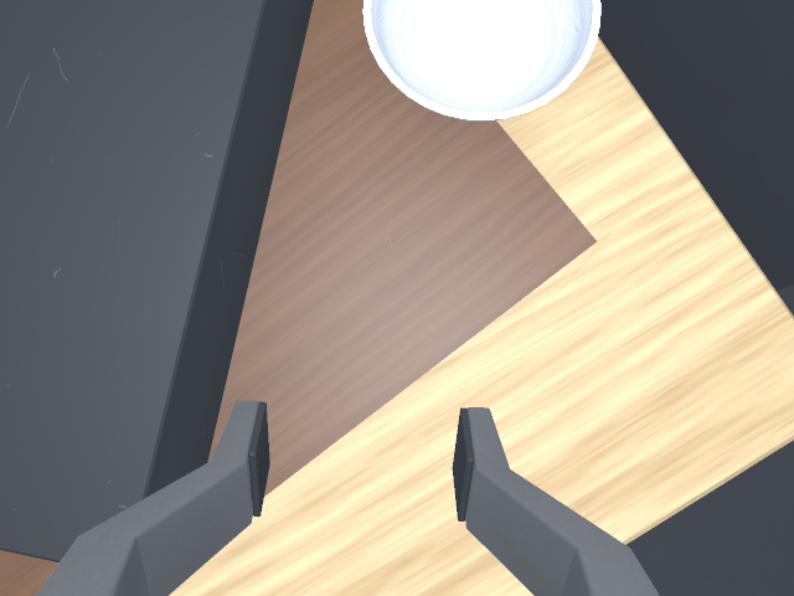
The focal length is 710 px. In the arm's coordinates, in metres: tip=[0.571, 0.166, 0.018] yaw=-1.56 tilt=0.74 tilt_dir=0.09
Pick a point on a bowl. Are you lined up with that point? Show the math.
Bowl: at (481, 51)
Going straight down, the gripper lands at: (384, 427)
Error right in the image: about 0.036 m
Error up in the image: about 0.151 m
Image right, in the arm's axes = (cos(yaw), sin(yaw)) = (cos(-1.56), sin(-1.56)) = (0.011, -1.000)
Image up, in the arm's axes = (-sin(yaw), cos(yaw)) = (1.000, 0.011)
Move = error right * image right + error up * image up = 0.036 * (0.011, -1.000) + 0.151 * (1.000, 0.011) = (0.151, -0.034) m
Target = tip + move = (0.571, 0.166) + (0.151, -0.034) = (0.722, 0.132) m
Length of the move = sqrt(0.151^2 + (-0.034)^2) = 0.155 m
Lined up (within 0.02 m)? 0.155 >= 0.02, so no
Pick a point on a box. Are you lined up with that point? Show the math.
Box: at (127, 241)
Going straight down, the gripper lands at: (384, 427)
Error right in the image: about -0.079 m
Error up in the image: about 0.056 m
Image right, in the arm's axes = (cos(yaw), sin(yaw)) = (cos(-1.56), sin(-1.56)) = (0.011, -1.000)
Image up, in the arm's axes = (-sin(yaw), cos(yaw)) = (1.000, 0.011)
Move = error right * image right + error up * image up = -0.079 * (0.011, -1.000) + 0.056 * (1.000, 0.011) = (0.055, 0.080) m
Target = tip + move = (0.571, 0.166) + (0.055, 0.080) = (0.626, 0.246) m
Length of the move = sqrt(0.055^2 + 0.080^2) = 0.097 m
Lined up (within 0.02 m)? 0.097 >= 0.02, so no
